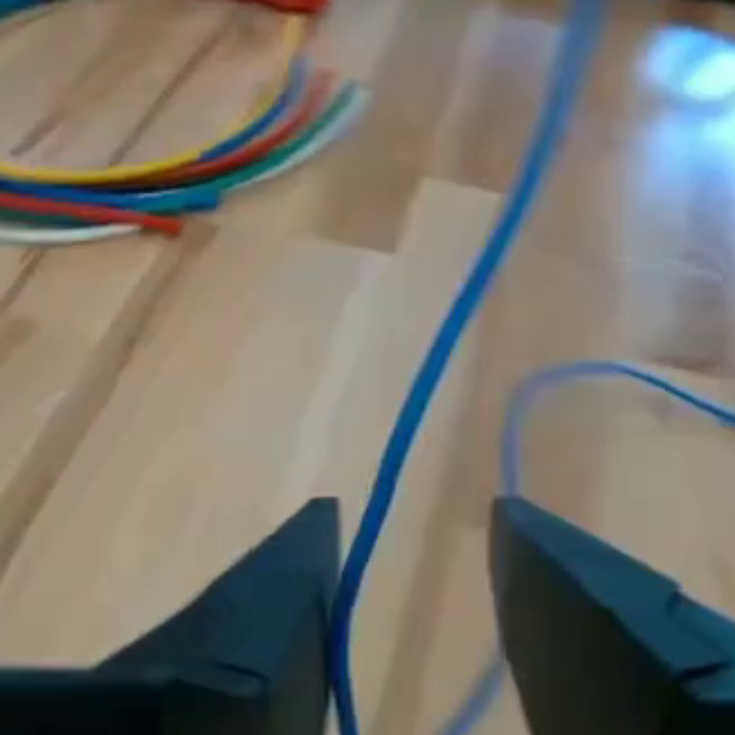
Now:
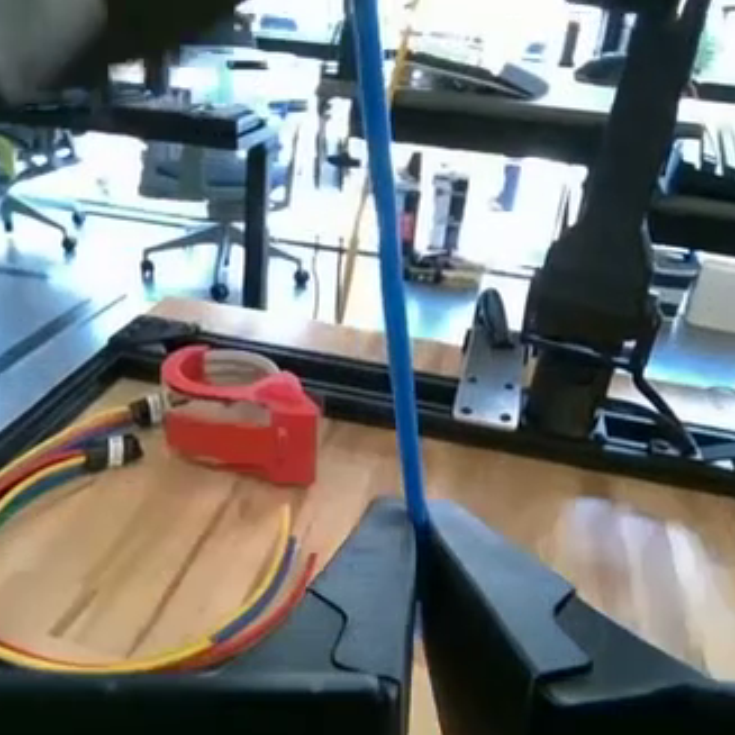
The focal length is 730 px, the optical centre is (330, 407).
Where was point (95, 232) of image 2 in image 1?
out of view
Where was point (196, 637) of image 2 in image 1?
[183, 153]
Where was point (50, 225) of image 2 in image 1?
out of view
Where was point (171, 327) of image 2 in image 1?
out of view
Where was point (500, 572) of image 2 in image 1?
on the gripper
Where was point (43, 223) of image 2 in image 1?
out of view
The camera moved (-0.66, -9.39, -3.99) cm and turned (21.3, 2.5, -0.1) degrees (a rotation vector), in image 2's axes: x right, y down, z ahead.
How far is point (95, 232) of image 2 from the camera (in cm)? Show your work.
In image 1: out of view, so can't triangulate
Depth by eye ≈ 300.5 cm
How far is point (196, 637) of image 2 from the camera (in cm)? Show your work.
In image 1: (183, 153)
Lens distortion: small
Without the rotation = (183, 153) rotated by (-21.3, -2.5, 0.1) degrees = (159, 433)
Disparity in y = 433 − 637 = -204 px
Pixels from centre = 433 − 407 = 26 px
Depth = (focal length × move down − pixels from centre × move ahead) / disparity = (730 × (-9.39) − 26 × (-3.99)) / (-204) = (-6854.7 − (-103.74)) / (-204) = -6750.96 / (-204) = 33.1 cm
